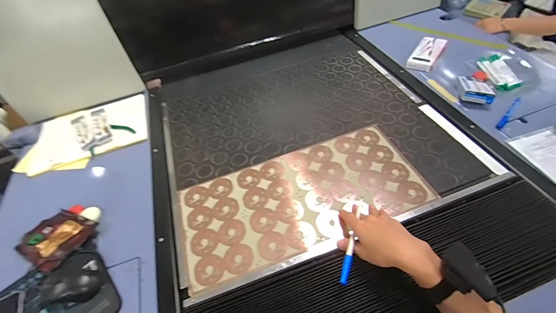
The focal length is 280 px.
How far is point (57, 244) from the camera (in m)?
0.606
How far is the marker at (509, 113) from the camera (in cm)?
71.3
